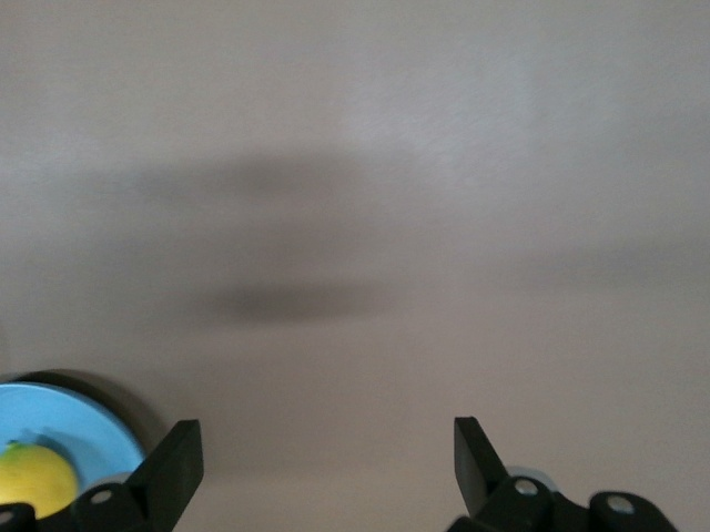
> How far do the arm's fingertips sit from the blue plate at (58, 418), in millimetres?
350 mm
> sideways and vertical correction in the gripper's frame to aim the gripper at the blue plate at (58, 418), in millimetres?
258 mm left and 102 mm down
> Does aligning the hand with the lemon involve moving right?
no
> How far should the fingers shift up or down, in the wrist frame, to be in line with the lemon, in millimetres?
138 mm down
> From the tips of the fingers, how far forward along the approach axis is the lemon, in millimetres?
182 mm
